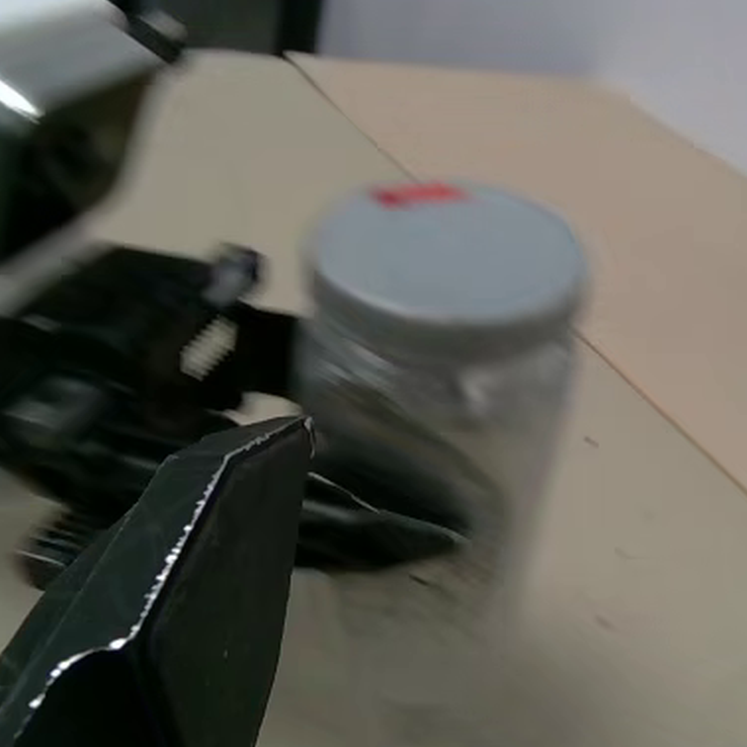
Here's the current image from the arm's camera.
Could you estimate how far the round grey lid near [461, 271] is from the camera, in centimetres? 13.0
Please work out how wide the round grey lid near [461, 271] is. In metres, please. 0.047
